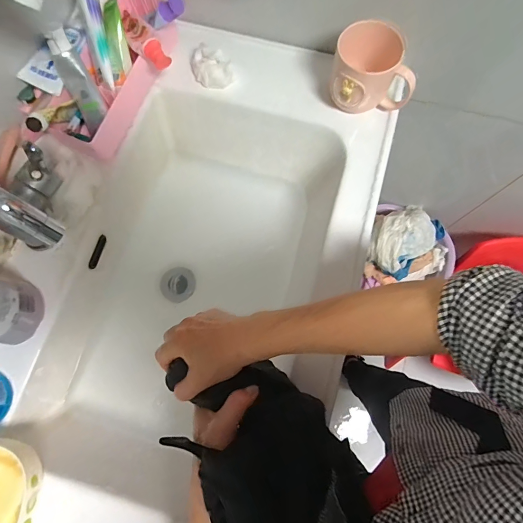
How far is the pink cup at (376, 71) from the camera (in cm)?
47.2
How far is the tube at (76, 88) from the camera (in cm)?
45.7
